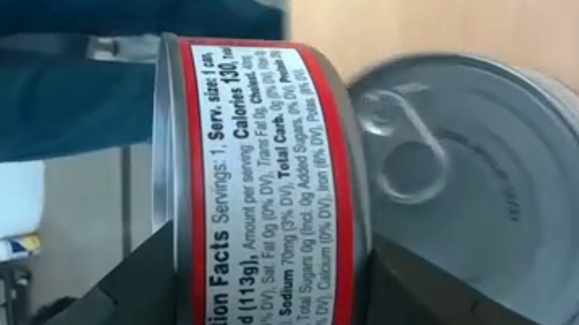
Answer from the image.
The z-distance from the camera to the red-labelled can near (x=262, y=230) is 8.5 centimeters.
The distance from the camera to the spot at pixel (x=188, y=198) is 8.3 centimeters.
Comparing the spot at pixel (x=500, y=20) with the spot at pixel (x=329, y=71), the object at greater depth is the spot at pixel (x=500, y=20).
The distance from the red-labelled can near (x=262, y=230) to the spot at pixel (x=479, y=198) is 7.4 centimeters.
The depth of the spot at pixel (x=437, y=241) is 13.9 centimeters.
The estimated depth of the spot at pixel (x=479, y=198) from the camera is 13.8 centimeters.
